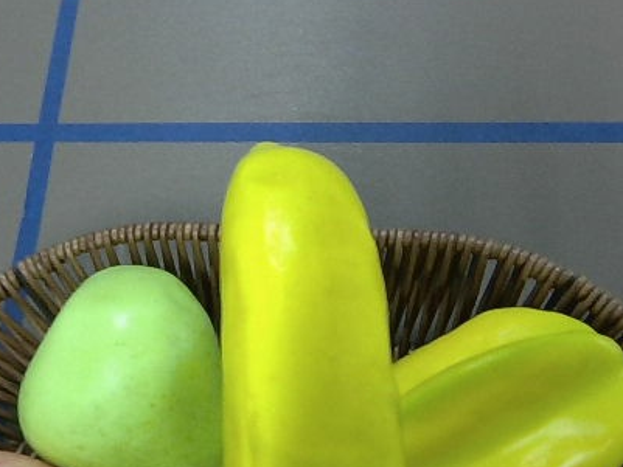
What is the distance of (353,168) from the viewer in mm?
337

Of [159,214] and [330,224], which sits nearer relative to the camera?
[330,224]

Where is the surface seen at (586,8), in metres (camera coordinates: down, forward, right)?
(-0.111, 0.364, 0.135)

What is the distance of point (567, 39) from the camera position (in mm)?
359

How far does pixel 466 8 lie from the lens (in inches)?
14.44

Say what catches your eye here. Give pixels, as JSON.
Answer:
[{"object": "star fruit", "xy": [522, 424]}, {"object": "green fruit", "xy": [126, 385]}]

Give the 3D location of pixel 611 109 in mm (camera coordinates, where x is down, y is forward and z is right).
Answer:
(-58, 346, 139)

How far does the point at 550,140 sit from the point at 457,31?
7.2 centimetres

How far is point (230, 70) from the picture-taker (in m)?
0.358

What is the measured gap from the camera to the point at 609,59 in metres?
0.354

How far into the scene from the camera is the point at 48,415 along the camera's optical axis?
21.7 cm

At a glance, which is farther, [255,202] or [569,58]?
[569,58]

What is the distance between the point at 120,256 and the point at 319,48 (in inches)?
6.26

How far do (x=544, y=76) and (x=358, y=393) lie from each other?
282 millimetres

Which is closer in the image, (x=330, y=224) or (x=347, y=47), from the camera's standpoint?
(x=330, y=224)

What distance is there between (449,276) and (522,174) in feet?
0.305

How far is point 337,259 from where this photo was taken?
0.114m

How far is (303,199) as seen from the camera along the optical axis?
0.389 ft
